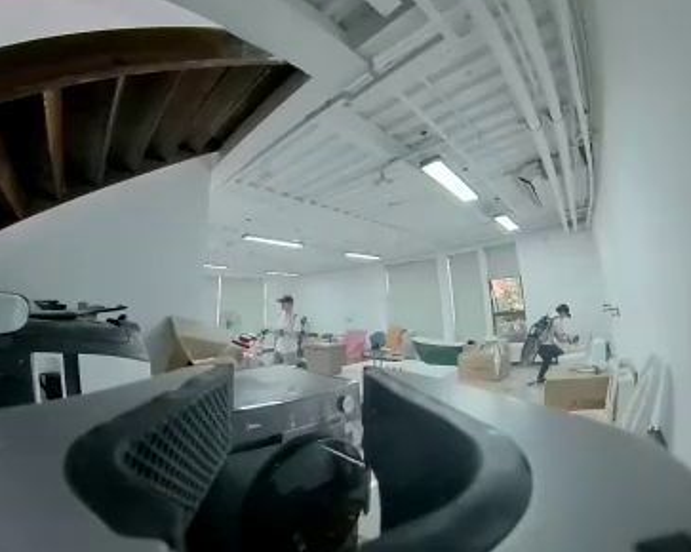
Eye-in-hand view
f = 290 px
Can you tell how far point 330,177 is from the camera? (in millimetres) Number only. 3092
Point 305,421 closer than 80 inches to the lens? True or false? True.
